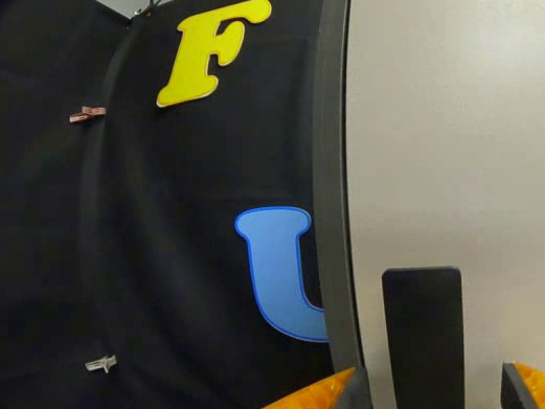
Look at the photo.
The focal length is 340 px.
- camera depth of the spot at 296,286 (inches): 23.4
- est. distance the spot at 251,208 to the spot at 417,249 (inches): 20.8
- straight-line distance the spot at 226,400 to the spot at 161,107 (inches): 28.8
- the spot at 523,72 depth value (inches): 4.3
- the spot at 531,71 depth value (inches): 4.2
